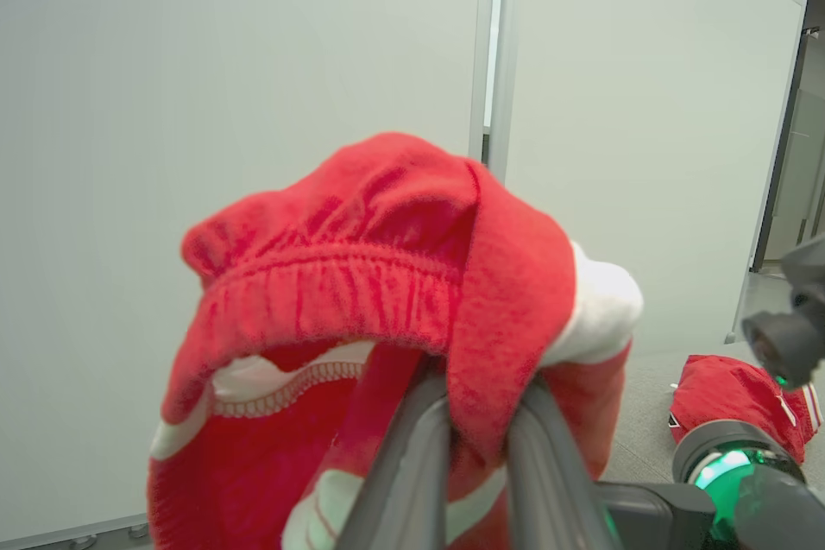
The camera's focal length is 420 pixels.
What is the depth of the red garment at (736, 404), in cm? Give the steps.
Actual span ≈ 16.1 cm
Endpoints: (673, 395), (819, 418)
Span in pixels = √((819 - 673)² + (418 - 395)²) = 148 px
Distance from the camera = focal length × actual span / span in pixels = 420 × 16.1 / 148 = 45.7 cm
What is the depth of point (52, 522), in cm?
61.5
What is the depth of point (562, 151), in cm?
90.6
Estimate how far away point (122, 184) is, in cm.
56.0
